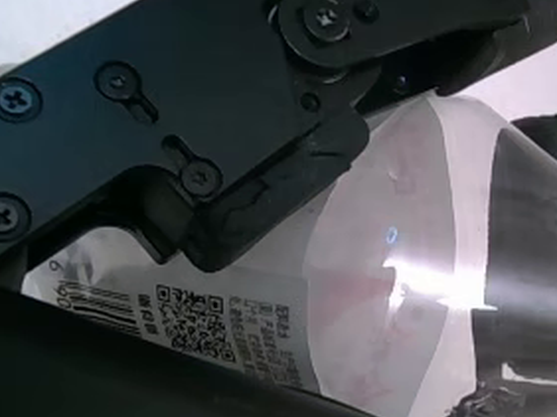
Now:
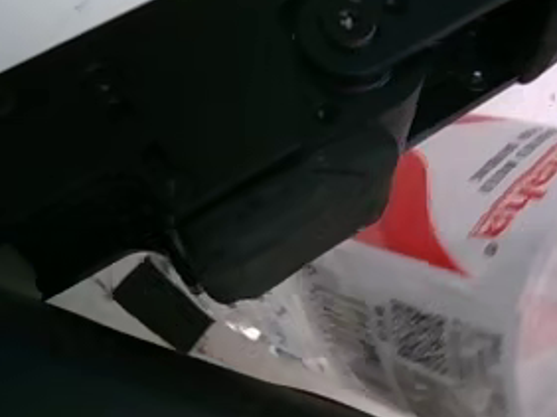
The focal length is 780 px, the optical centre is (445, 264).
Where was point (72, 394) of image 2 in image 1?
on the gripper
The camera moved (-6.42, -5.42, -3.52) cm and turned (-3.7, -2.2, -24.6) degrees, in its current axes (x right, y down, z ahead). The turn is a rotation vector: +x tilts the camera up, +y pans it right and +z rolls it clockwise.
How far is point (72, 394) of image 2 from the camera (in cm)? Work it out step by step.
Same point in image 1: it moves with the camera, so can't triangulate
Estimated depth ≈ 5.5 cm
